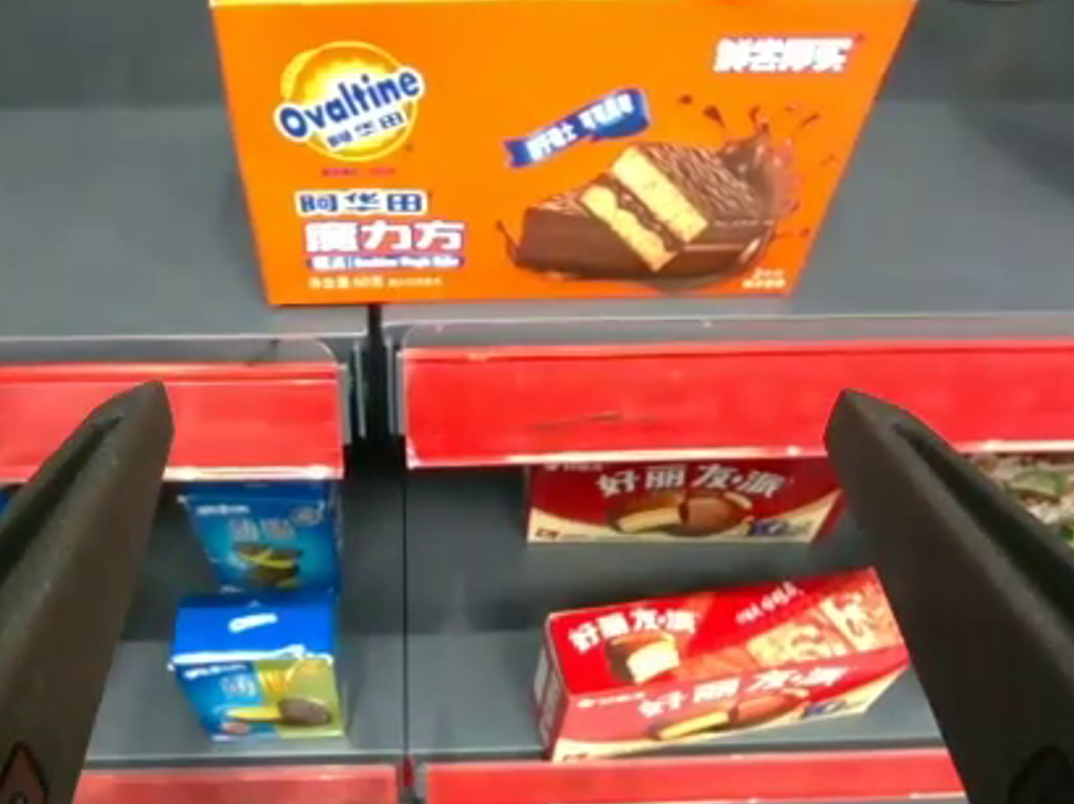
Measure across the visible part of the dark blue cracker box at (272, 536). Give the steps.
True size ≈ 10.1 cm
Opposite edges: (197, 536), (339, 536)
Apparent size = 339 - 197 = 142 px
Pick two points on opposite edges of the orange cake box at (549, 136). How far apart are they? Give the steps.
True size ≈ 17.9 cm
Opposite edges: (234, 136), (855, 136)
Apparent size = 855 - 234 = 621 px
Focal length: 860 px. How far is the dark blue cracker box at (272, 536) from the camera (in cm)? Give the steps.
Depth = focal length · true size / apparent size = 860 · 10.1 / 142 = 61.2 cm
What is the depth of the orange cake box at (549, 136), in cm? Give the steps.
Depth = focal length · true size / apparent size = 860 · 17.9 / 621 = 24.8 cm
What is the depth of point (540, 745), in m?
0.616
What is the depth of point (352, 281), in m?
0.284
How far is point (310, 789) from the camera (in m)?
0.626
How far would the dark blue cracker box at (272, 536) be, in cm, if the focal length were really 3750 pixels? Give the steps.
Depth = focal length · true size / apparent size = 3750 · 10.1 / 142 = 266.7 cm
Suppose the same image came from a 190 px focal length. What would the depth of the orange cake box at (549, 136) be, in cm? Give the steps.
Depth = focal length · true size / apparent size = 190 · 17.9 / 621 = 5.5 cm
